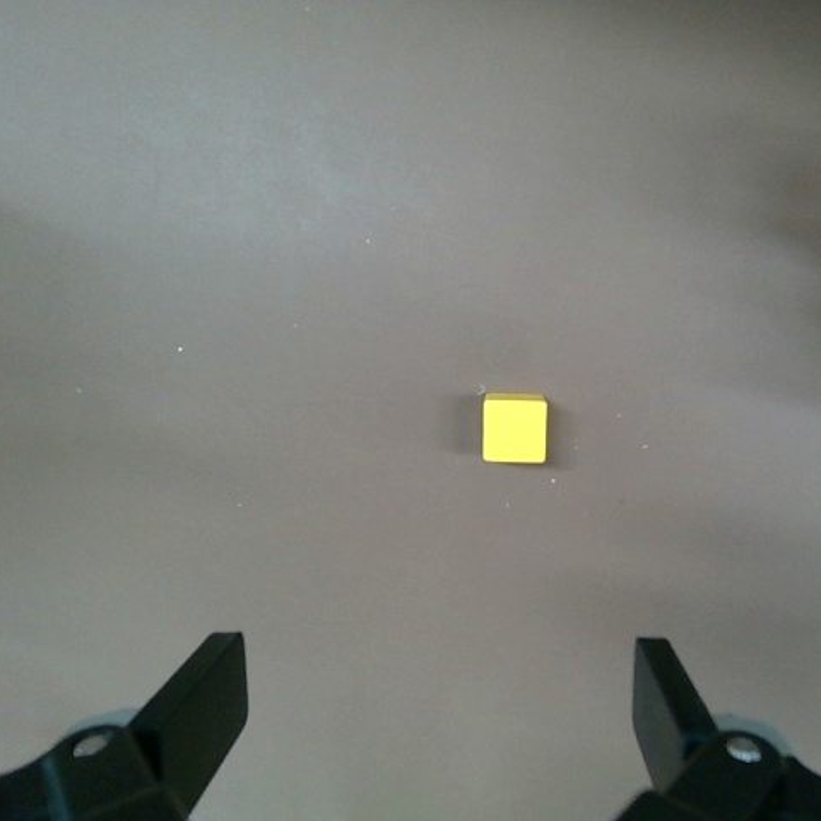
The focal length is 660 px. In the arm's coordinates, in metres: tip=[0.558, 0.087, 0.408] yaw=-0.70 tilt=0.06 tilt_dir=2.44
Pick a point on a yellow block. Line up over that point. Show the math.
Yellow block: pixel (513, 418)
Where the gripper would land: (501, 435)
Offset right in the picture ≈ 0.010 m
Offset up in the picture ≈ 0.014 m
Picture right, in the arm's axes = (cos(yaw), sin(yaw)) = (cos(-0.70), sin(-0.70)) = (0.765, -0.644)
Picture up, in the arm's axes = (-sin(yaw), cos(yaw)) = (0.644, 0.765)
Move = offset right × picture right + offset up × picture up = 0.010 × (0.765, -0.644) + 0.014 × (0.644, 0.765) = (0.017, 0.004) m
Goal = tip + move = (0.558, 0.087) + (0.017, 0.004) = (0.575, 0.091) m
Distance to move = √(0.017² + 0.004²) = 0.017 m
Lined up before moving (within 0.02 m)? 0.017 < 0.02, so yes
